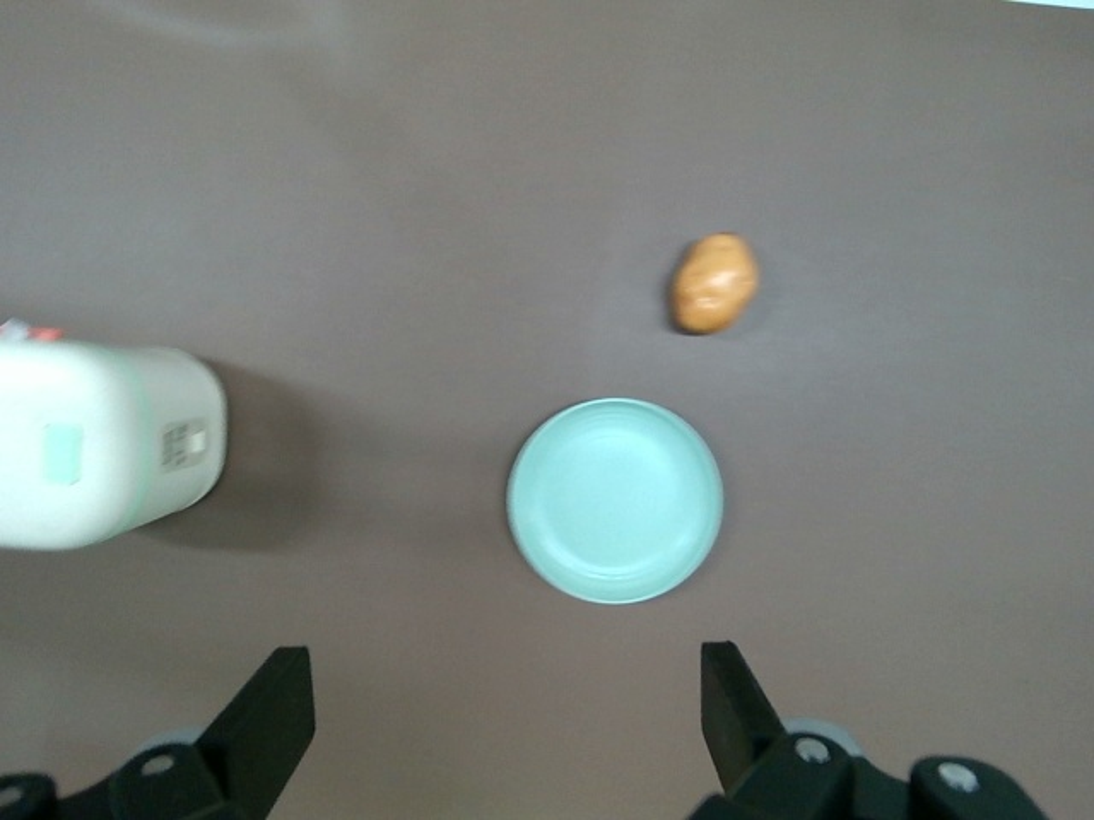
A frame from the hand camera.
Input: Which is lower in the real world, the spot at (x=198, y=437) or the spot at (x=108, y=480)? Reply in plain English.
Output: It's the spot at (x=198, y=437).
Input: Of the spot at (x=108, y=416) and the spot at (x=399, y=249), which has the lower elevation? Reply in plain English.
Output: The spot at (x=399, y=249) is lower.
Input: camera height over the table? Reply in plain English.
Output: The camera is at 64.5 cm.
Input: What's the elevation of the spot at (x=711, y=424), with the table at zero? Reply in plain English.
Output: Its height is 0.0 cm.
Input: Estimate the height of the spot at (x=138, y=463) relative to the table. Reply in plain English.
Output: Its height is 15.1 cm.
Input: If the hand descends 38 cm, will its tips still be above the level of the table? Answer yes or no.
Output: yes
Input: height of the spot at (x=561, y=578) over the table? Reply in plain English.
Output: Its height is 1.5 cm.
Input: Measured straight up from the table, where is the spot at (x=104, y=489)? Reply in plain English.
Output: It's 17.6 cm up.
